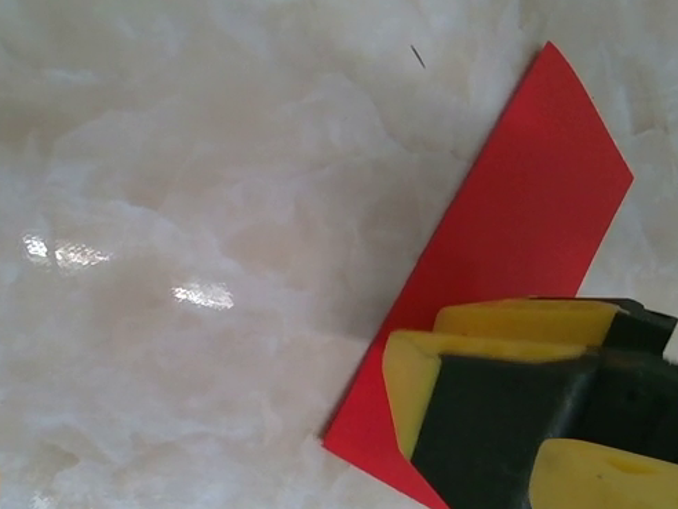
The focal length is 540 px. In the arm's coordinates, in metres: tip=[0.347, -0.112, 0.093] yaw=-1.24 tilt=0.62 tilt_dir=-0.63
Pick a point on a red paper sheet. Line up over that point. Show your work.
Red paper sheet: at (527, 220)
Spot straight below the gripper: (127, 351)
Offset right in the picture ≈ 0.177 m
Offset up in the picture ≈ 0.039 m
Picture right, in the arm's axes = (cos(yaw), sin(yaw)) = (cos(-1.24), sin(-1.24)) = (0.325, -0.946)
Picture up, in the arm's axes = (-sin(yaw), cos(yaw)) = (0.946, 0.325)
Move = offset right × picture right + offset up × picture up = 0.177 × (0.325, -0.946) + 0.039 × (0.946, 0.325) = (0.094, -0.155) m
New position = tip + move = (0.347, -0.112) + (0.094, -0.155) = (0.441, -0.267) m
Length of the move = √(0.094² + (-0.155)²) = 0.181 m
Lined up before the move (within 0.02 m)? 0.181 ≥ 0.02, so no
